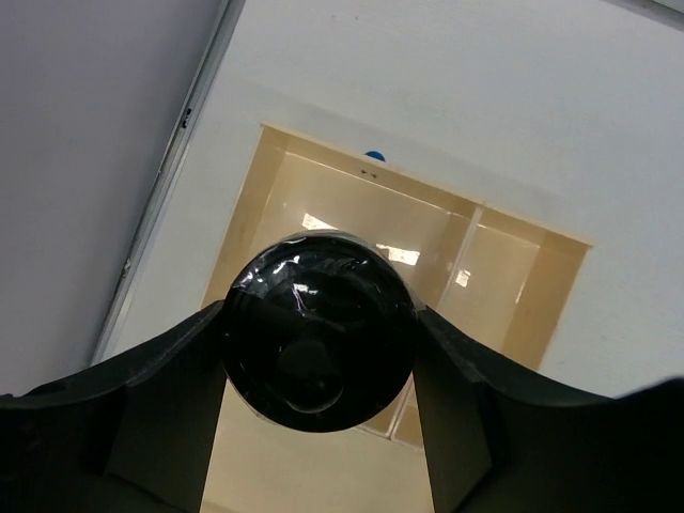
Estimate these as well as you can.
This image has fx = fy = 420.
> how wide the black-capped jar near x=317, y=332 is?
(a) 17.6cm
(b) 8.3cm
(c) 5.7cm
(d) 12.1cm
c
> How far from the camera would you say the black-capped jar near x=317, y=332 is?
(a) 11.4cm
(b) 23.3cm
a
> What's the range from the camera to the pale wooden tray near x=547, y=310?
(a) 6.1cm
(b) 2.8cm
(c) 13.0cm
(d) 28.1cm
d
